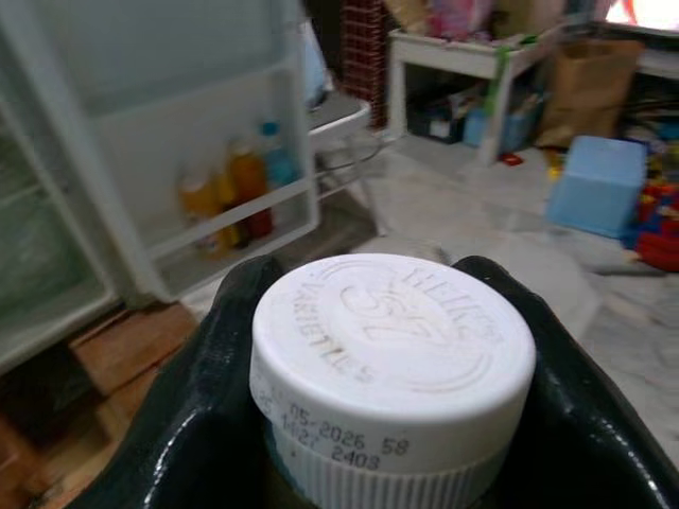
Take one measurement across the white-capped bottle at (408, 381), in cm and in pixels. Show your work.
Actual size ≈ 3.8 cm
Edges: (248, 381), (530, 381)
Size in pixels = 530 - 248 = 282 px
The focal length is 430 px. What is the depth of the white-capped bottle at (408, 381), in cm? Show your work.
Depth = focal length * actual size / size in pixels = 430 * 3.8 / 282 = 5.8 cm
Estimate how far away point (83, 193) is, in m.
0.68
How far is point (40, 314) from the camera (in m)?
0.83
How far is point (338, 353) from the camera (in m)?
0.06
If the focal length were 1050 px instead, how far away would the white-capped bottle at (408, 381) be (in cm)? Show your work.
Depth = focal length * actual size / size in pixels = 1050 * 3.8 / 282 = 14.1 cm
